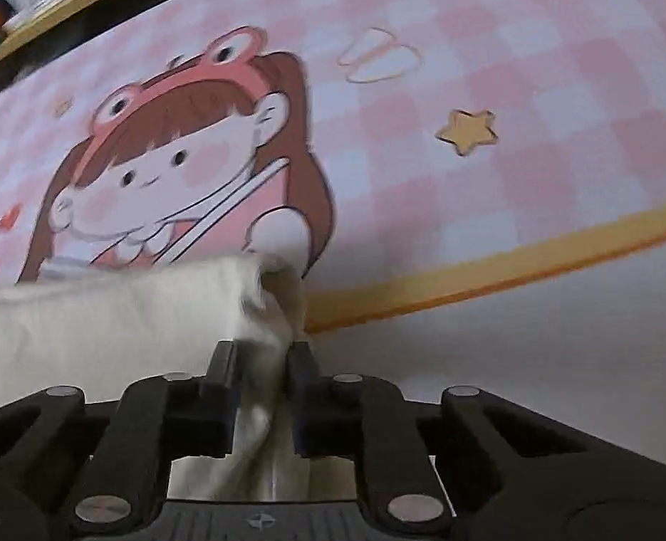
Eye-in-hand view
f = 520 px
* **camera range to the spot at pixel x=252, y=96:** 285 millimetres
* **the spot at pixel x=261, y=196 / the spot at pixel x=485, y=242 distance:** 107 millimetres
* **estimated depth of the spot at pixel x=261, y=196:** 244 millimetres
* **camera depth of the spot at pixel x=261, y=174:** 250 millimetres
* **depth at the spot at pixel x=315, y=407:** 98 millimetres
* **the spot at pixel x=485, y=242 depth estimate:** 190 millimetres
